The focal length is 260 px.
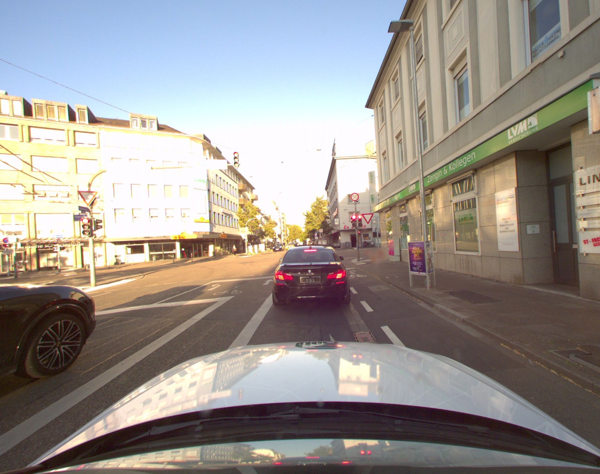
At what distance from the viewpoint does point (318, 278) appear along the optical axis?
5677mm

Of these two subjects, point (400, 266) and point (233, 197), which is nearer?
point (400, 266)

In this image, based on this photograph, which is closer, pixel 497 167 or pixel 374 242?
pixel 497 167

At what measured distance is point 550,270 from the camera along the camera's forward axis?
6058 millimetres

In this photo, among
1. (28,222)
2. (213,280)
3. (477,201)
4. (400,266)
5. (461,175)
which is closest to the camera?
(477,201)

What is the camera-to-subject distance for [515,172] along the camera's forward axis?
6179mm

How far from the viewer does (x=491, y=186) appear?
7015 millimetres

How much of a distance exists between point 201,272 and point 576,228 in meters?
16.2

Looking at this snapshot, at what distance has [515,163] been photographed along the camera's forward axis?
244 inches

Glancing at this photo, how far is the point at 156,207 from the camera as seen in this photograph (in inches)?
1358

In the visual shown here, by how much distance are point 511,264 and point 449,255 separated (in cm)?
302

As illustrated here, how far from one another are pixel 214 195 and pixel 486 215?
38.9 metres

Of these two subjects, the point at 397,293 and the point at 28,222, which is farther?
the point at 28,222

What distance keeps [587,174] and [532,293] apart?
2.46 metres

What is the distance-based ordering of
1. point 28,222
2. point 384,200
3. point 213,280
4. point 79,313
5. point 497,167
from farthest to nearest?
point 28,222
point 384,200
point 213,280
point 497,167
point 79,313

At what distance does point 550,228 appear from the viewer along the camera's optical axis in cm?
600

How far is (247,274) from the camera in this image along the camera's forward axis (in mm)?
13597

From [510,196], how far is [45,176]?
41.7m

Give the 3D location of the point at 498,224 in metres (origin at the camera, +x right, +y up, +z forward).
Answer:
(5.34, 0.33, 6.81)

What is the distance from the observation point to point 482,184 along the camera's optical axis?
7.42m

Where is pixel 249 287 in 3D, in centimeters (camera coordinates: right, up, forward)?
(-182, -179, 955)

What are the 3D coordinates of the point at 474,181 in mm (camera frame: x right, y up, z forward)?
(5277, 1652, 7695)

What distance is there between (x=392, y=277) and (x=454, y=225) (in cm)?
283
